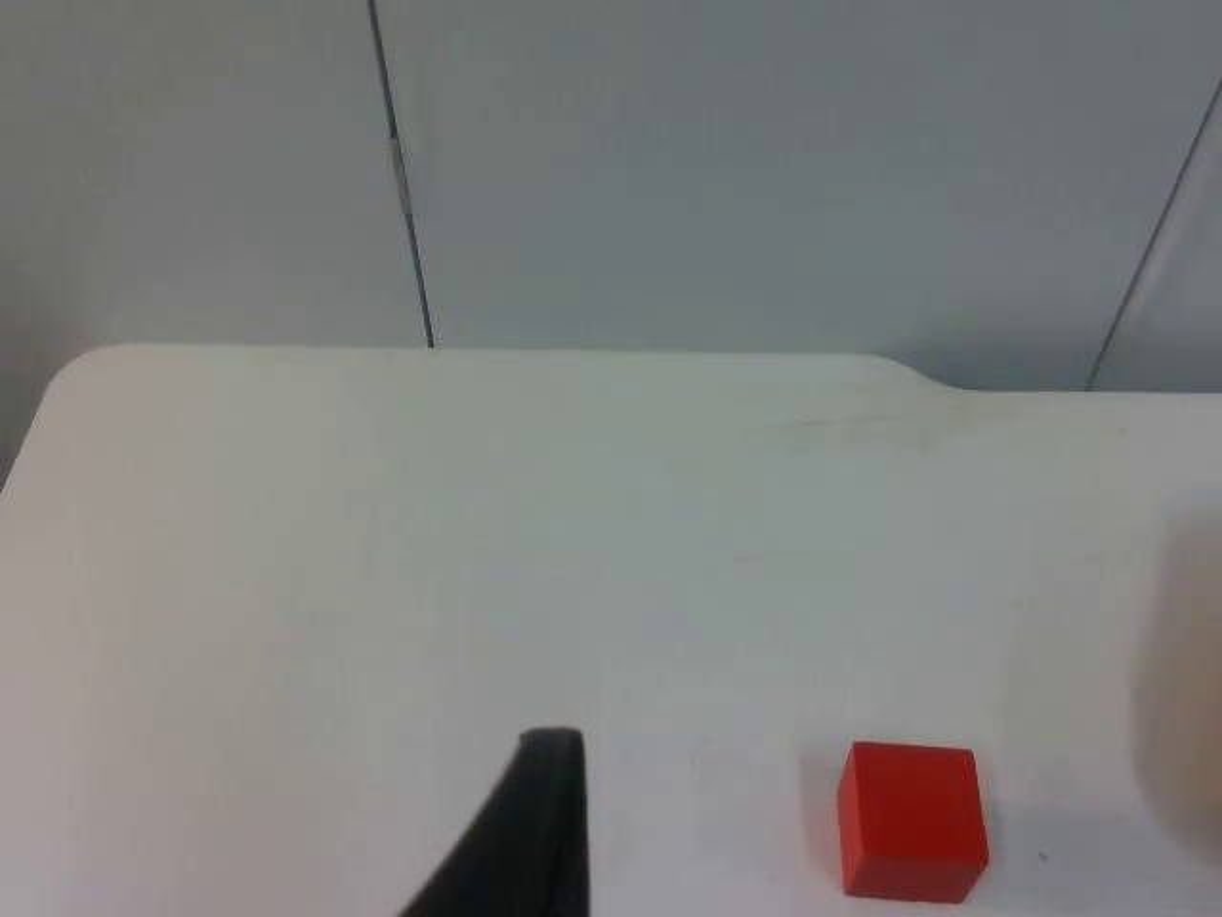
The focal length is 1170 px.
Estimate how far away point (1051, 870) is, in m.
0.50
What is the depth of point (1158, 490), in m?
0.65
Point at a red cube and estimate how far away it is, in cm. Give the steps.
Pixel: (915, 820)
Edge pixels: (839, 822), (984, 822)
Span in the image = 984 - 839 = 145 px
Physical span ≈ 5.9 cm
Distance = focal length * physical span / span in the image = 1170 * 5.9 / 145 = 47.6 cm
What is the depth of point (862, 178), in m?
0.61
